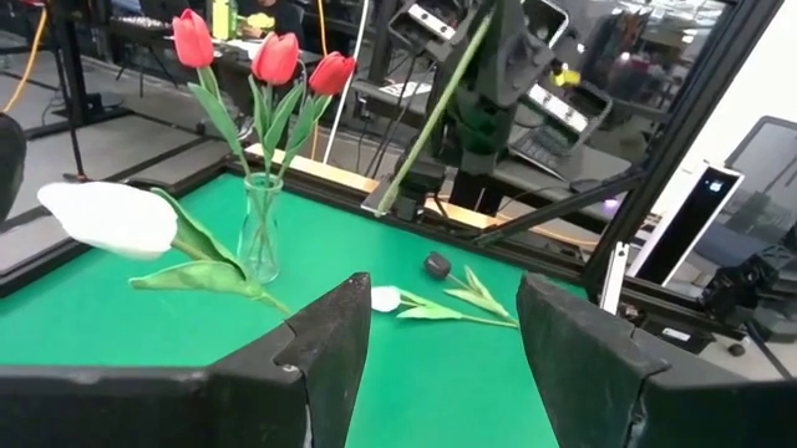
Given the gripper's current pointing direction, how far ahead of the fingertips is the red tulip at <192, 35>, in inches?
11.3 inches
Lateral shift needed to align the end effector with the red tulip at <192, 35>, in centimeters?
Left: 19.3 centimeters
